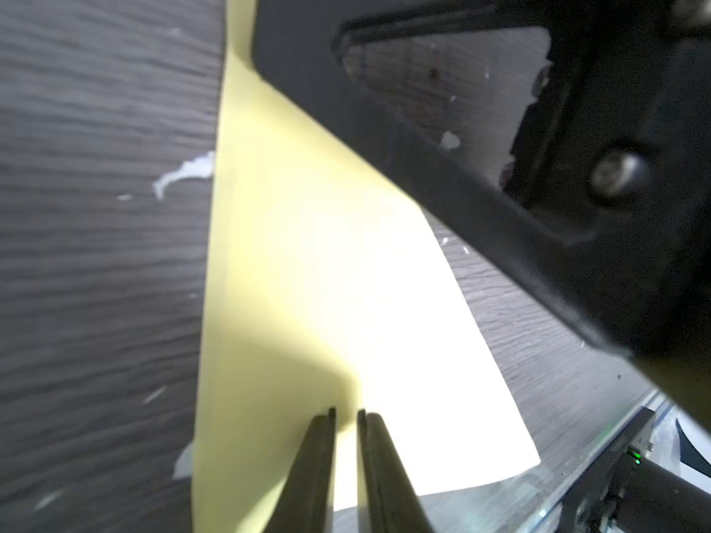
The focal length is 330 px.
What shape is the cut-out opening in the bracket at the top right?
It is roughly triangular with rounded corners.
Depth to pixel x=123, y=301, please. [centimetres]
5.9 cm
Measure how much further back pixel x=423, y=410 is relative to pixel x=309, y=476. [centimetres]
5.3 cm
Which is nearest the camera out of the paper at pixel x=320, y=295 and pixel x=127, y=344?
pixel x=127, y=344
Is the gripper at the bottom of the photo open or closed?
The gripper is nearly closed, with only a narrow gap between its fingertips.
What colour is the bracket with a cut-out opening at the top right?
Black
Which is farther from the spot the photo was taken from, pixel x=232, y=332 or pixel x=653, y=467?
pixel x=653, y=467
